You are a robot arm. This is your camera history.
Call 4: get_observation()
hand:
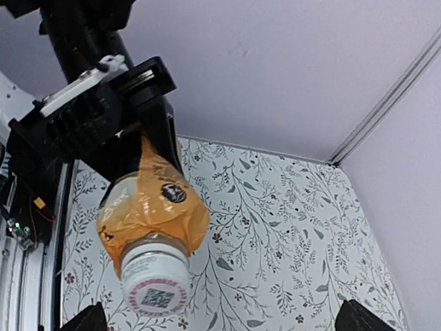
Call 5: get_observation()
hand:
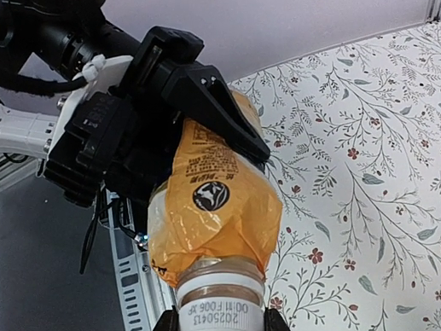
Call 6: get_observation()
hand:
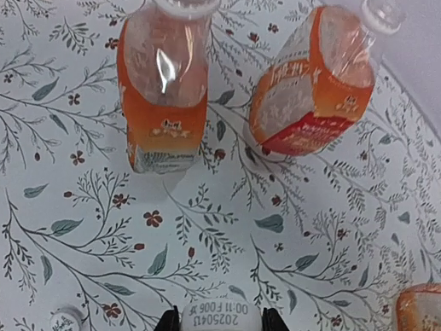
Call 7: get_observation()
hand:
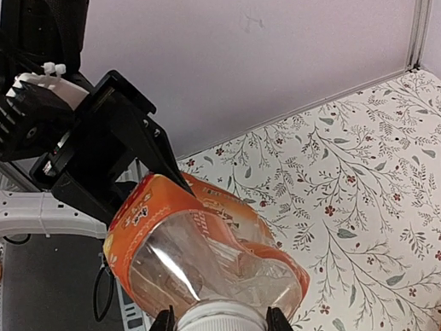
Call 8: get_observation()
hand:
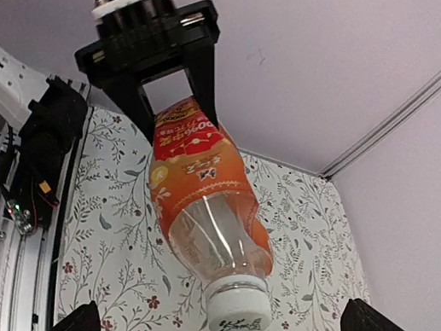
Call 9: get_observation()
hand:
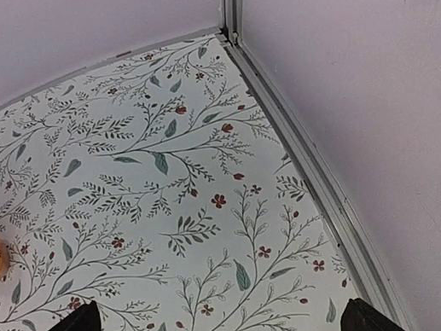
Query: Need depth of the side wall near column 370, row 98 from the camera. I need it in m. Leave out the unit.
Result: 0.264
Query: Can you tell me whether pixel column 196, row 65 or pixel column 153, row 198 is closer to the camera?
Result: pixel column 153, row 198
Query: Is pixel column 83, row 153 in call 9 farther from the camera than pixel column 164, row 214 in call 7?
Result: Yes.
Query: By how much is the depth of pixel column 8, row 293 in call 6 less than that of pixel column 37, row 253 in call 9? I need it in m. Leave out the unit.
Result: 0.103
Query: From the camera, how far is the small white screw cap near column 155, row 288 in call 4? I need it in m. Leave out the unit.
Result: 0.106
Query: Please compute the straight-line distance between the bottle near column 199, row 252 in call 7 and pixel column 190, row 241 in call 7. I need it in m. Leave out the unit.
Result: 0.005
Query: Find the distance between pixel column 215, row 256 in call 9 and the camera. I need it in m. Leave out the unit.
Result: 0.301
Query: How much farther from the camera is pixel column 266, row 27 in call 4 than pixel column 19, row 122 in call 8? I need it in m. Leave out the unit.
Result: 0.228
